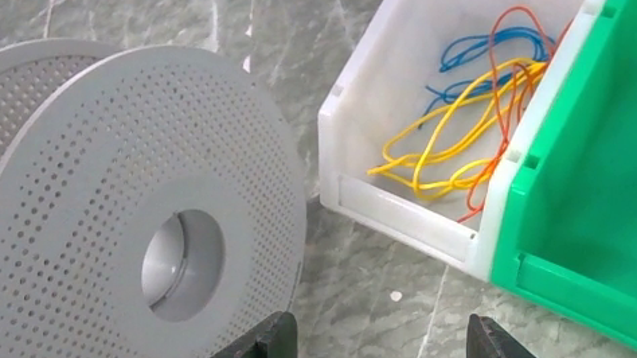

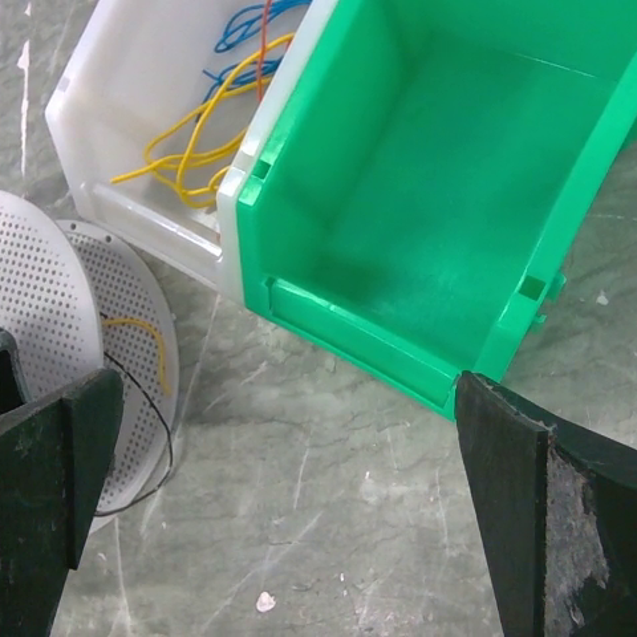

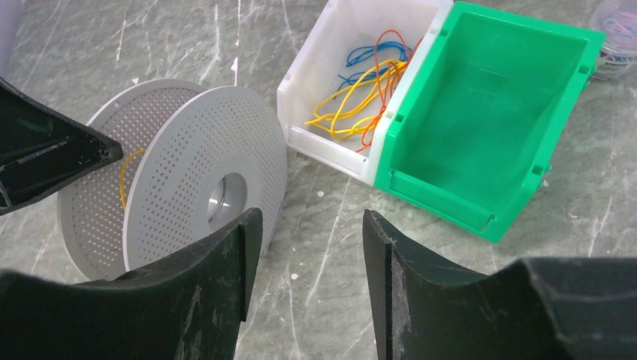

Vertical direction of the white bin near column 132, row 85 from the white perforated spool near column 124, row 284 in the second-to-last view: up
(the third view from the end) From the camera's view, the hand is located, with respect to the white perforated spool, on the right.
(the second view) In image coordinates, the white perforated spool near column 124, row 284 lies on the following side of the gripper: left.
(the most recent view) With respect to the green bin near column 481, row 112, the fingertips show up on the left side of the frame.
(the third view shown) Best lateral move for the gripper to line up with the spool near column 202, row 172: left.
